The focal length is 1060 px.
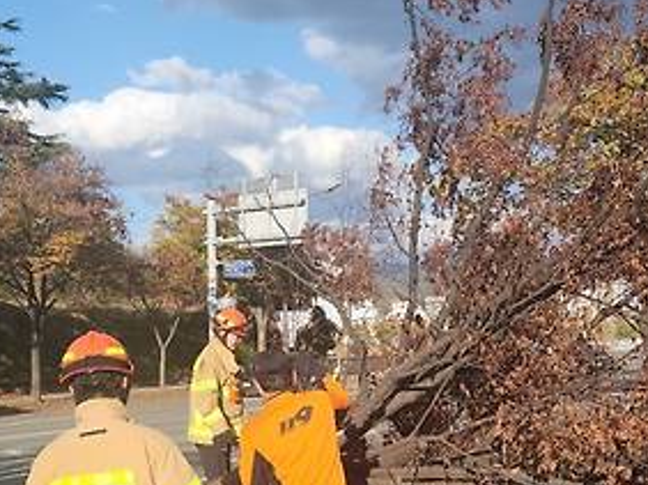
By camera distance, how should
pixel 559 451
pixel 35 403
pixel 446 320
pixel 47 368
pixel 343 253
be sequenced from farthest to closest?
pixel 47 368
pixel 35 403
pixel 343 253
pixel 446 320
pixel 559 451

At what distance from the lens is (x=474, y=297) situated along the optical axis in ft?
23.1

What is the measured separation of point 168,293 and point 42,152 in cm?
930

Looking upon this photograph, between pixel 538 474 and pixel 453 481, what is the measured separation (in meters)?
0.55

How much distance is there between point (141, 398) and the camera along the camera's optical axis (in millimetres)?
33656

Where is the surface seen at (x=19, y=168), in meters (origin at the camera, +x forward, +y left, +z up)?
(32.96, 9.19, 2.18)

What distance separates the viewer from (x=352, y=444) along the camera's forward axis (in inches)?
266

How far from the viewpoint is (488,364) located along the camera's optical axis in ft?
21.9

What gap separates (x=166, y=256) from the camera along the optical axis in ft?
130

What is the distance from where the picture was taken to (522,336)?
6.73 m

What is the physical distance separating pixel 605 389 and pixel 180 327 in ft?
131

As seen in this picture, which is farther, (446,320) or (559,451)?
(446,320)

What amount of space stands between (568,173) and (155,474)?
4.51 metres

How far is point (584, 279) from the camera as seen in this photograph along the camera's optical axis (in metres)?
6.57

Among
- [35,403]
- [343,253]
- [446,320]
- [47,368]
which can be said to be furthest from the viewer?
[47,368]

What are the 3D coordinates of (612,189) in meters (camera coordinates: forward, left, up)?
(6.41, -1.74, 0.32)

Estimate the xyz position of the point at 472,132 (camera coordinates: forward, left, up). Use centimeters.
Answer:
(818, -114, 84)

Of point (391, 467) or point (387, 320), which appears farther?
point (387, 320)

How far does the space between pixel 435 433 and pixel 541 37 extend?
3072 millimetres

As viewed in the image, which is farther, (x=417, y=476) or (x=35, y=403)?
(x=35, y=403)

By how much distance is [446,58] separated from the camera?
27.5 ft

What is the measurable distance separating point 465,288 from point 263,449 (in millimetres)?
2725

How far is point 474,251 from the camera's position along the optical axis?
717 centimetres
